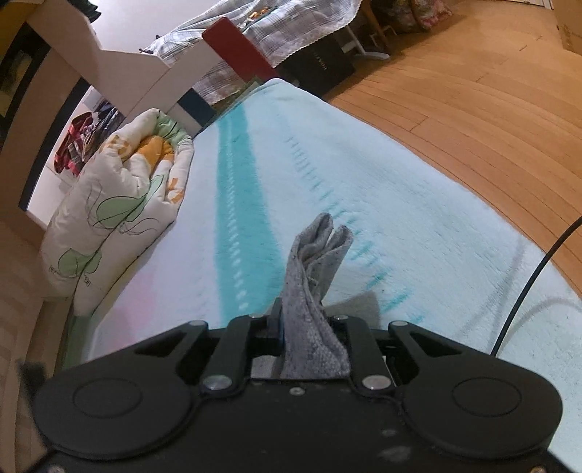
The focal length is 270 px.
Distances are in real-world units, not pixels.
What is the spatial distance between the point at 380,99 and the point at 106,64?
118.5 cm

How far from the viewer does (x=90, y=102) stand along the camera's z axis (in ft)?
4.709

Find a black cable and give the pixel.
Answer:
(527, 284)

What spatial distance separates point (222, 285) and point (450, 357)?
1.004ft

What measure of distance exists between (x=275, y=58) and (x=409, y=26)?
0.976 metres

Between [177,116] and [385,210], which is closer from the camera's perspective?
[385,210]

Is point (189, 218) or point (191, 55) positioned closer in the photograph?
point (189, 218)

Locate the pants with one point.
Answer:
(317,262)

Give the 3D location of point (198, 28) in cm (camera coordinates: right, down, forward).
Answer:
(-57.7, -126.6, 114.0)

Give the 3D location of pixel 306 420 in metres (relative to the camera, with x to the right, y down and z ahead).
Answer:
(0.002, 0.035, 0.046)

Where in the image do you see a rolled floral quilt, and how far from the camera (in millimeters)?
(120,204), 506 millimeters

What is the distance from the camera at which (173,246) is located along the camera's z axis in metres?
0.493

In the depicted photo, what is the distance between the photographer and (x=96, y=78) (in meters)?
0.704

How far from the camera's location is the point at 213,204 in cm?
48.3

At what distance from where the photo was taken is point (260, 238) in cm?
34.2

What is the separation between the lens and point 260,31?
39.04 inches

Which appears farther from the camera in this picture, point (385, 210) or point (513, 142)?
point (513, 142)

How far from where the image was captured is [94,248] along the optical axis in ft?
1.713

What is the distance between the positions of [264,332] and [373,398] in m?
0.051

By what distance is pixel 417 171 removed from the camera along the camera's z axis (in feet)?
0.843
